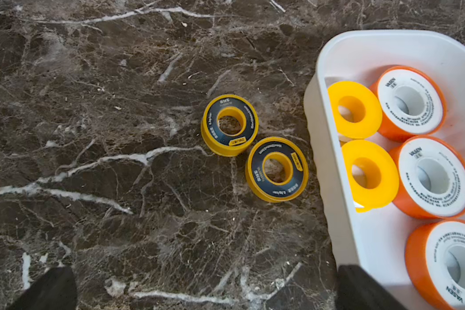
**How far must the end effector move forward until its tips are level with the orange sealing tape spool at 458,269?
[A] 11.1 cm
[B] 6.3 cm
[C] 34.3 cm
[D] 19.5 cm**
A

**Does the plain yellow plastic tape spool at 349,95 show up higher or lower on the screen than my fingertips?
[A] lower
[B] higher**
B

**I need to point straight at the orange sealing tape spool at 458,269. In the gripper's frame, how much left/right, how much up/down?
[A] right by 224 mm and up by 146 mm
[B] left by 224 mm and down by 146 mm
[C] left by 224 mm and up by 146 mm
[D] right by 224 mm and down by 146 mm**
D

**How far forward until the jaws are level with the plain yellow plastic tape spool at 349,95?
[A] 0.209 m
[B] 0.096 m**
A

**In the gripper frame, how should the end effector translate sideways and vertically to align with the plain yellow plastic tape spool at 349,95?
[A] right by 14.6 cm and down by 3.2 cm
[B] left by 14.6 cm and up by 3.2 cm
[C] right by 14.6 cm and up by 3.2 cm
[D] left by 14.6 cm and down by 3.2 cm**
A

